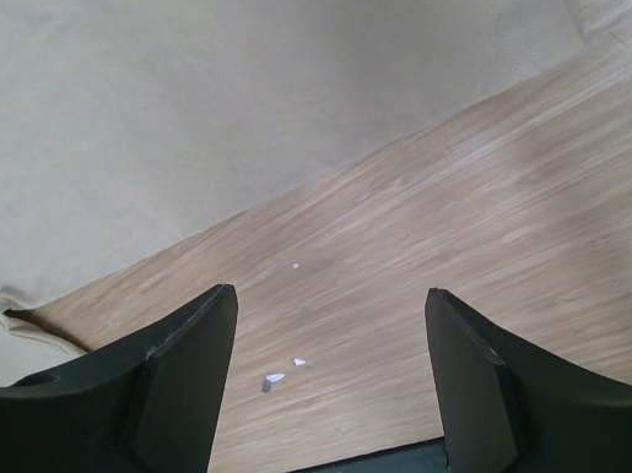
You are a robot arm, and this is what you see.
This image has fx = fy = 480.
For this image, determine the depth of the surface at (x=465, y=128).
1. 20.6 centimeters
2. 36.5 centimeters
1
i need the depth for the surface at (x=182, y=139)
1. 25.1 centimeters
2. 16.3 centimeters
1
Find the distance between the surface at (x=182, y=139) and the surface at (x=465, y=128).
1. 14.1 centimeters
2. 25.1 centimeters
1
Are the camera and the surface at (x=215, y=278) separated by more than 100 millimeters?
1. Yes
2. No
1
